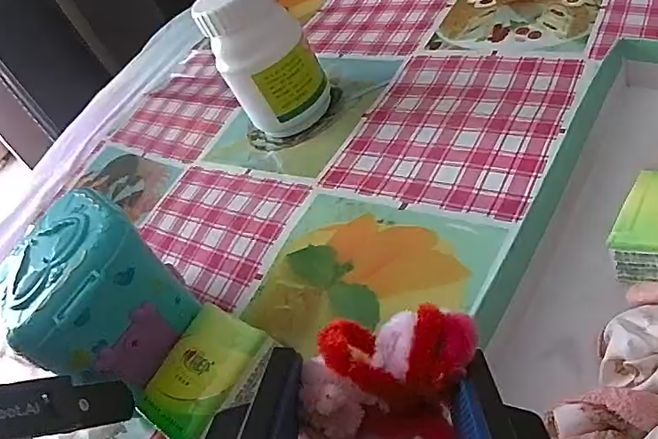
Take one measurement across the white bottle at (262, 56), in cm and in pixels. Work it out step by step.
Physical span ≈ 5.7 cm
Opposite edges: (223, 80), (304, 33)
Span in the image = √((304 − 223)² + (80 − 33)²) = 94 px
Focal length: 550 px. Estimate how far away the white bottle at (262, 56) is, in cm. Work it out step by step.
Depth = focal length × physical span ÷ span in the image = 550 × 5.7 ÷ 94 = 33.4 cm
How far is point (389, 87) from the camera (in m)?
0.350
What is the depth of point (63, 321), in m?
0.195
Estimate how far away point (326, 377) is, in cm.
11.4
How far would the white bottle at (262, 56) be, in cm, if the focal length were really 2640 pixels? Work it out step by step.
Depth = focal length × physical span ÷ span in the image = 2640 × 5.7 ÷ 94 = 160.1 cm
